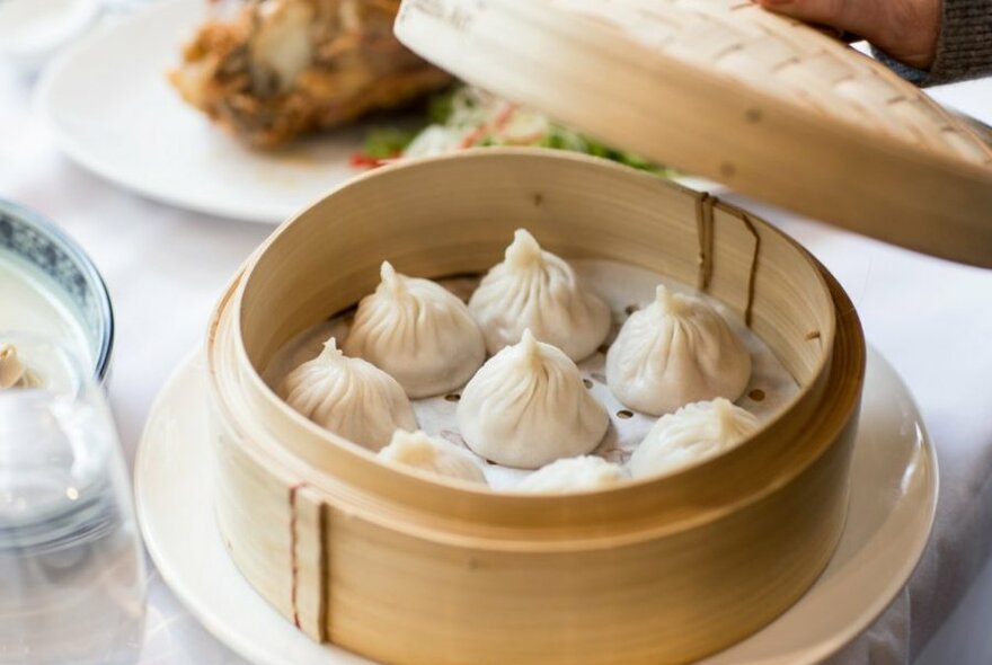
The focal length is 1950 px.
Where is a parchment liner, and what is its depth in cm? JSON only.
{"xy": [592, 368], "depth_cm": 67.5}
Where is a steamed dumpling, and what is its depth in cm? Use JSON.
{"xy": [530, 407], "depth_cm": 61.4}
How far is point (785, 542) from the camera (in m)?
0.556
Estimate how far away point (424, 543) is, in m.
0.527
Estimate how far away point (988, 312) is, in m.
0.709
